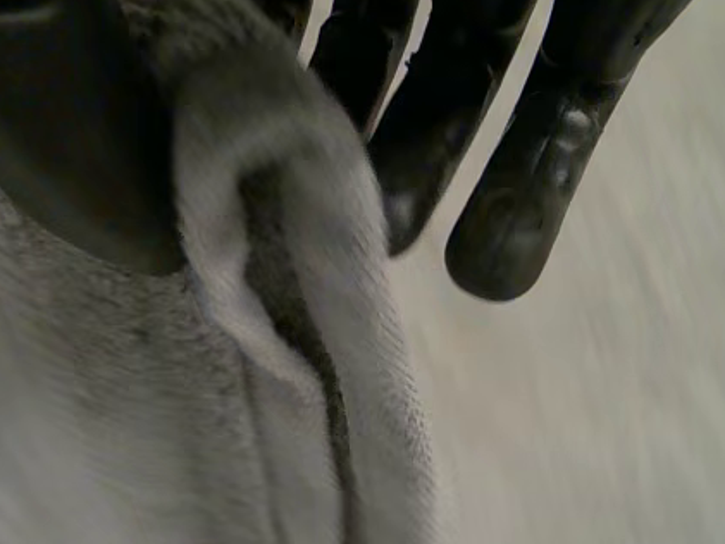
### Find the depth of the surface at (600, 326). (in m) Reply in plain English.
From the lens, the surface at (600, 326) is about 0.587 m away.

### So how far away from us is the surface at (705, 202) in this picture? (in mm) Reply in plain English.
Looking through the camera, the surface at (705, 202) is about 555 mm away.

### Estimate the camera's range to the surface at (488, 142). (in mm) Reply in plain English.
The camera is separated from the surface at (488, 142) by 580 mm.

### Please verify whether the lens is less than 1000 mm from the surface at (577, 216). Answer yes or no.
Yes.

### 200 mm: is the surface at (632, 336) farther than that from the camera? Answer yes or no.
Yes.

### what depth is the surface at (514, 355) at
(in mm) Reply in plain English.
The estimated depth of the surface at (514, 355) from the camera is 606 mm.

